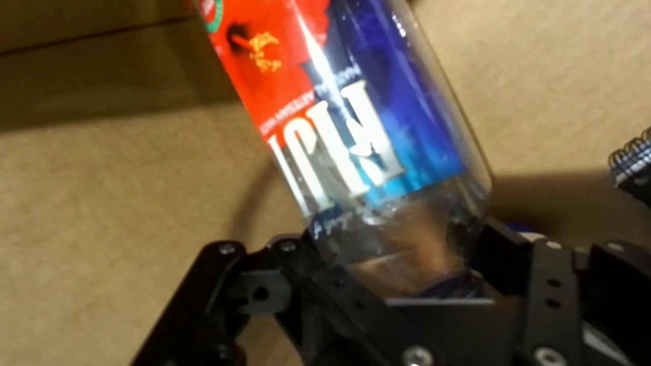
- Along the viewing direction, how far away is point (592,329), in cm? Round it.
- Its depth is about 11cm.
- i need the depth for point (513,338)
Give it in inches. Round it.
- About 3in.
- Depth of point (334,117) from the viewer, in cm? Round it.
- 11cm.
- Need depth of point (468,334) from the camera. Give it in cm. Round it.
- The depth is 9cm.
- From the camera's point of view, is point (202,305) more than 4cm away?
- Yes
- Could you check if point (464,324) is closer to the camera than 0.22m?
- Yes
